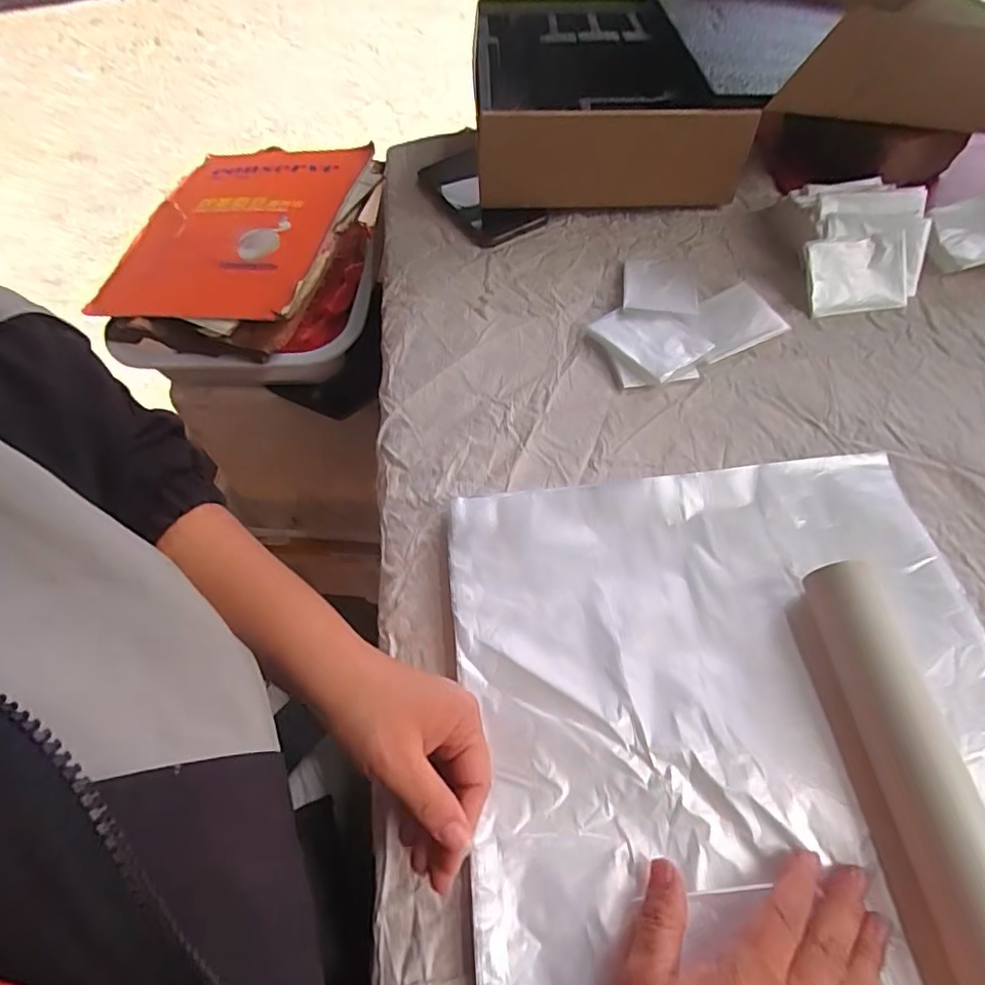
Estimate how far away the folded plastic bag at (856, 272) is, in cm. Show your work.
Edges: (805, 277), (907, 277)
Physical size ≈ 8.8 cm
Apparent size = 907 - 805 = 102 px
Focal length ≈ 580 px
Distance from the camera = focal length · physical size / apparent size = 580 · 8.8 / 102 = 50.0 cm
